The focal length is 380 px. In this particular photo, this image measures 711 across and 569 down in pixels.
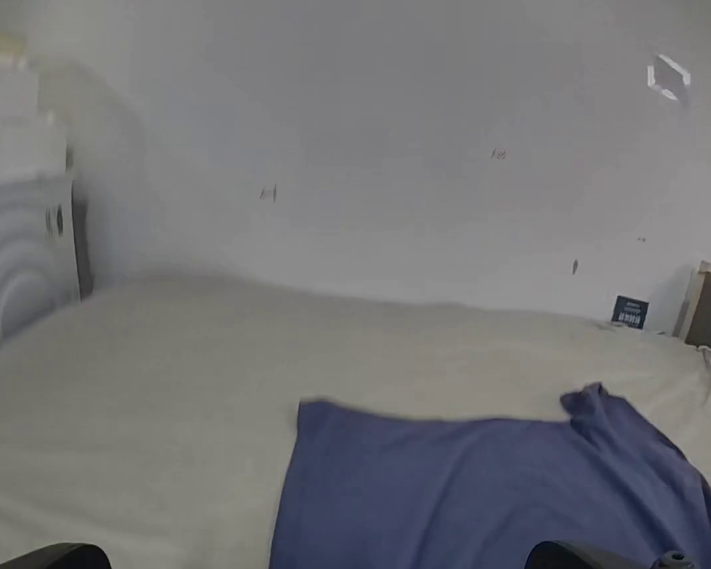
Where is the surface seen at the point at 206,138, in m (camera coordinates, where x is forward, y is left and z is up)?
(1.013, 0.420, 0.448)

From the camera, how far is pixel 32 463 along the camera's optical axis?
284 mm

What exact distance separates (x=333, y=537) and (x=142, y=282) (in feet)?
3.002

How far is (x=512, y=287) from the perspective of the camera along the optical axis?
1144 millimetres

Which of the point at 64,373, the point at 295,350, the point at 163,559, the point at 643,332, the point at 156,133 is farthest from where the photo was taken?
the point at 643,332

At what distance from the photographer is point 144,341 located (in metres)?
0.612

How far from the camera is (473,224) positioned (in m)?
1.095

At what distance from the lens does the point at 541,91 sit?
991mm

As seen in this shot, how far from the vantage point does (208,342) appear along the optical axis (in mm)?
644

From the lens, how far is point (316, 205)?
1074mm

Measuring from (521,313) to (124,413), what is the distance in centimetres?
106.7

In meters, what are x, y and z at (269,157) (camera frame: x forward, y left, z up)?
(1.038, 0.238, 0.371)

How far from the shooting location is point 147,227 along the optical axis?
1071mm

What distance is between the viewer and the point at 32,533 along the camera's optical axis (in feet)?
0.675

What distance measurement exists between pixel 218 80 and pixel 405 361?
0.935 metres

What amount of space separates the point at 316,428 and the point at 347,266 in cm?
72.2

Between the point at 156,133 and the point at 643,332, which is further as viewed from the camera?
the point at 643,332

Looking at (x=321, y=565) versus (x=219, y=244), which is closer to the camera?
(x=321, y=565)

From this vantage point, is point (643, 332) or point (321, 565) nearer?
point (321, 565)

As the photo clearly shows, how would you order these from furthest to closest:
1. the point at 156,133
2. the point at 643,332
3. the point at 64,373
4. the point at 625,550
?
the point at 643,332 > the point at 156,133 > the point at 64,373 > the point at 625,550

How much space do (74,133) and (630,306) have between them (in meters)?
2.024

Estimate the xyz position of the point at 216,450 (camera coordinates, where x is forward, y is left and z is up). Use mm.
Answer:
(377, 158, -185)

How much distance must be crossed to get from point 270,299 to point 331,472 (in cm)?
61.7
